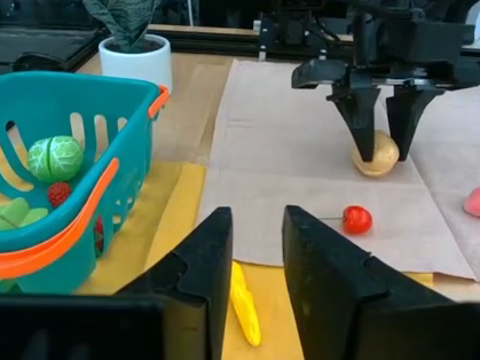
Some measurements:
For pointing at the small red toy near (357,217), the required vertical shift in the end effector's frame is down.
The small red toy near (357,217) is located 23 cm from the end effector's fingertips.
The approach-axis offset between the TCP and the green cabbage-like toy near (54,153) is 23 cm.
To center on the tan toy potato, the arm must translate right.
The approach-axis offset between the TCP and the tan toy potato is 26 cm.
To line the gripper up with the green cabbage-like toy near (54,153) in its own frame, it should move 17 cm to the left and 6 cm down.
